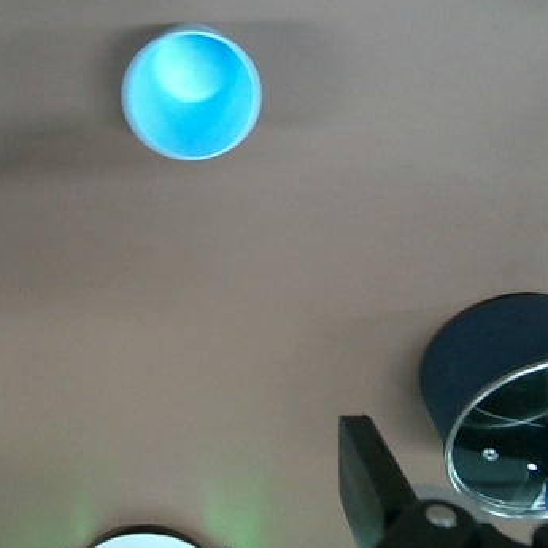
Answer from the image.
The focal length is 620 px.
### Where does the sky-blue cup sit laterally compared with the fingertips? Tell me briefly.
Maybe 0.7 cm to the right.

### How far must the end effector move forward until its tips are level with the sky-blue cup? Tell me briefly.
27.8 cm or so.

